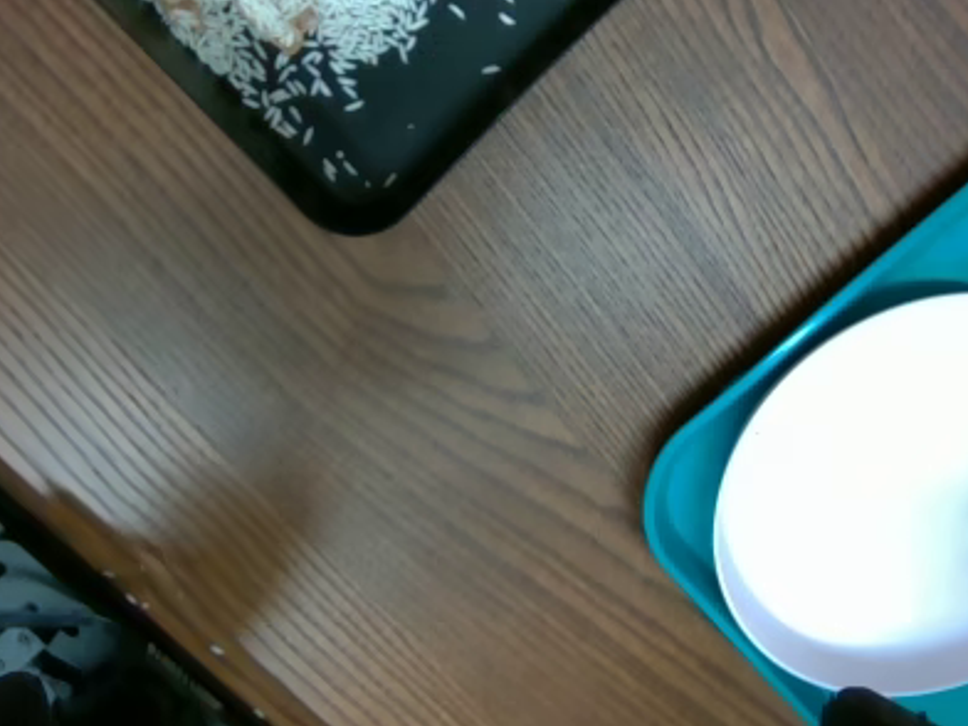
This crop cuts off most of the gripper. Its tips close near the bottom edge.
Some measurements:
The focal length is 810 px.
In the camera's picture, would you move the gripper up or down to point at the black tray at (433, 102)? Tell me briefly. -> Up, as the camera sees it.
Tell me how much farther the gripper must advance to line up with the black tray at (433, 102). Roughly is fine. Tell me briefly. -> Roughly 0.25m ahead of the tips.
